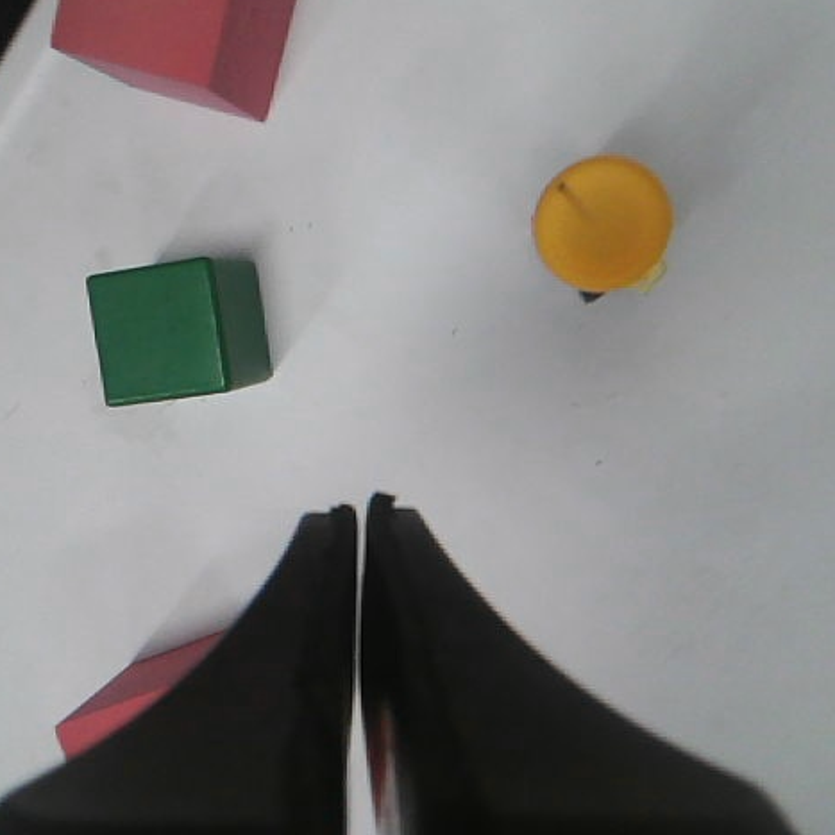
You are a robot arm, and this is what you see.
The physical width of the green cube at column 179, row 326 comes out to 6 cm.
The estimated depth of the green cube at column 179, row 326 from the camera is 31 cm.
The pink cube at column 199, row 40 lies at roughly 28 cm from the camera.
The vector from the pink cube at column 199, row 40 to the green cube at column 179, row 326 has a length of 9 cm.
